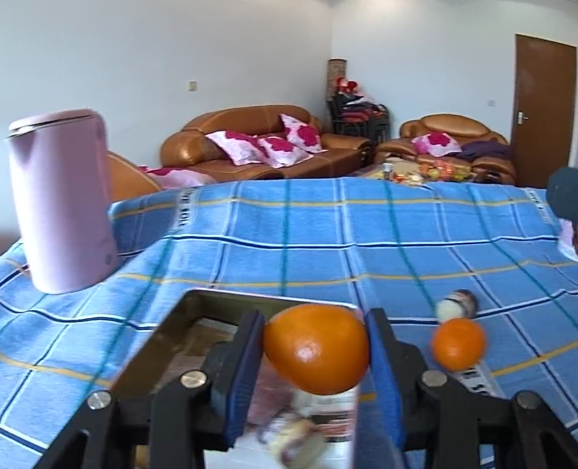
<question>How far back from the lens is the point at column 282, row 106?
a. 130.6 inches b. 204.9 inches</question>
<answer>a.</answer>
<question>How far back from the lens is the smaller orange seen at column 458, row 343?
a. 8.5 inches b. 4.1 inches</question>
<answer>a.</answer>
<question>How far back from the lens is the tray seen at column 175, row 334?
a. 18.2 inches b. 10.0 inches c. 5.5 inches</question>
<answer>b.</answer>
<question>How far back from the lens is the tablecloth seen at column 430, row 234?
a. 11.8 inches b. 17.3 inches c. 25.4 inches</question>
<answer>b.</answer>
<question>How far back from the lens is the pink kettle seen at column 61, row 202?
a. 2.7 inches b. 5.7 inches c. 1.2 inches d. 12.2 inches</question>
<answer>d.</answer>
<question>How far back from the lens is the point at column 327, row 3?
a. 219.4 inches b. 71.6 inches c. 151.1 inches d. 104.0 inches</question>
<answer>c.</answer>
